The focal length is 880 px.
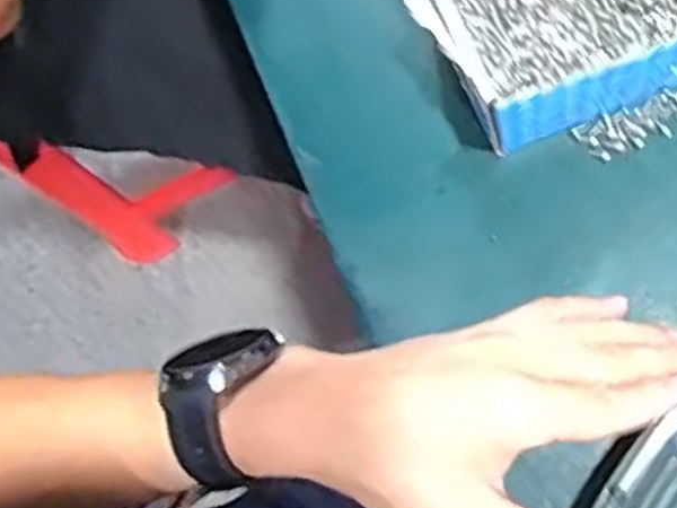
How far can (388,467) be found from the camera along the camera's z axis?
351 millimetres

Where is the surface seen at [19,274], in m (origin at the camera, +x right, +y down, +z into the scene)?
(-0.387, 0.021, 1.314)

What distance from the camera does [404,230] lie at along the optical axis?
1.409 feet

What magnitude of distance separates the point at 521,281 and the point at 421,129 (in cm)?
9.0

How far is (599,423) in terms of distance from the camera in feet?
1.135

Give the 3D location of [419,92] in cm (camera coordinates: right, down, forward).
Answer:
(4.1, -8.0, 44.1)

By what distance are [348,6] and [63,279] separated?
36.58 inches

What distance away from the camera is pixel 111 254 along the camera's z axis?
1292mm

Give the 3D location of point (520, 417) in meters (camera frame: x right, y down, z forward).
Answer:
(0.072, 0.064, 0.345)

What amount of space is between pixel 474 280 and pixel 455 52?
10.9 centimetres

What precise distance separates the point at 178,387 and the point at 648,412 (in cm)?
18.6

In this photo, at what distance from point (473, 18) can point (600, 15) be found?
64mm

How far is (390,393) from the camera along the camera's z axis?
0.354 metres

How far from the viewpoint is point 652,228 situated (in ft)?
1.333

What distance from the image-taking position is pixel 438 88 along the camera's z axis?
438 mm

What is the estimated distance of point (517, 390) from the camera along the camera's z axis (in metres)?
0.349

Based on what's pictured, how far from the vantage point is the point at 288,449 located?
36.8cm
